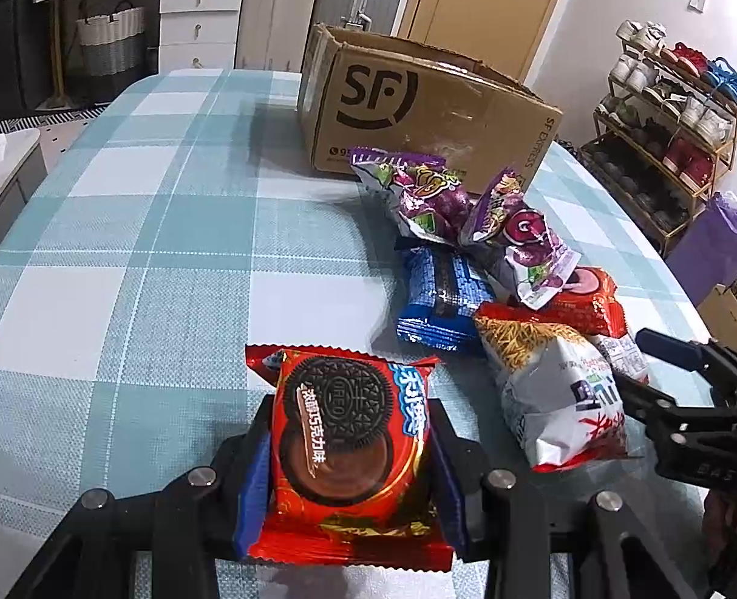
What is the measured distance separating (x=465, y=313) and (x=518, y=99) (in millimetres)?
200

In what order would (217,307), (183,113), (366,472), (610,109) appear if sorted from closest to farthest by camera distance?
(366,472), (217,307), (183,113), (610,109)

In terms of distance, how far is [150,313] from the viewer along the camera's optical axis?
17.4 cm

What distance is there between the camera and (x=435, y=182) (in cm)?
25.1

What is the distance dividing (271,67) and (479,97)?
156.2 centimetres

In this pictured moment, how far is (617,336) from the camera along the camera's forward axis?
18.2 cm

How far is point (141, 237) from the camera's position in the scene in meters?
0.21

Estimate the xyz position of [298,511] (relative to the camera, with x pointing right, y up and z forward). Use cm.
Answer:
(-1.8, -5.4, 8.4)

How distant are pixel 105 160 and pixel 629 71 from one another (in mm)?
1977

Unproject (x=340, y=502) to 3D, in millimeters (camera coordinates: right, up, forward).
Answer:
(-7, -52, 86)

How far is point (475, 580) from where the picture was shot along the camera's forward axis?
0.411 feet

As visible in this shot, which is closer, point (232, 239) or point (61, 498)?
point (61, 498)

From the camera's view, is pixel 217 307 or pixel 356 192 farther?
pixel 356 192

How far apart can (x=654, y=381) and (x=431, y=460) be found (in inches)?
10.66

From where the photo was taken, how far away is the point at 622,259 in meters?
0.36

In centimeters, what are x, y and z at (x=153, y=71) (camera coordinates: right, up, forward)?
(-103.0, 112.6, 134.4)

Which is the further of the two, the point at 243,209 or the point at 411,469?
the point at 243,209

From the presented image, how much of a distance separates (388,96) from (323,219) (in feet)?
0.35

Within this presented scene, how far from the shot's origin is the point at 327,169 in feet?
0.95

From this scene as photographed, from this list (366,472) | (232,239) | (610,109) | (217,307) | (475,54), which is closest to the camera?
(366,472)

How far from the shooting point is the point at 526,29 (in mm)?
1922

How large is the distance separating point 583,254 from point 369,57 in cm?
27.2

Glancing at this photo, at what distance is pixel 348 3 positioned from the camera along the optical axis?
124.2 centimetres
